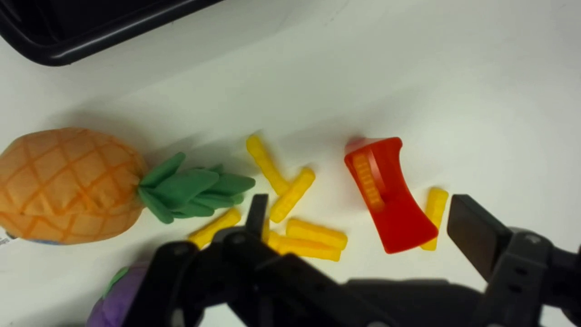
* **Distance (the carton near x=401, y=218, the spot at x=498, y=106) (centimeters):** 13.1
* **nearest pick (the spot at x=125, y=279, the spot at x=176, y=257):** spot at x=176, y=257
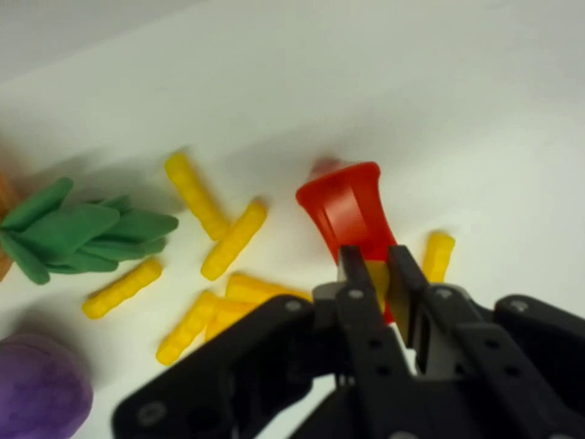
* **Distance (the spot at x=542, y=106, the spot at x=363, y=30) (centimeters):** 11.0
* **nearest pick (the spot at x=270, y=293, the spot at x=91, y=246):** spot at x=91, y=246
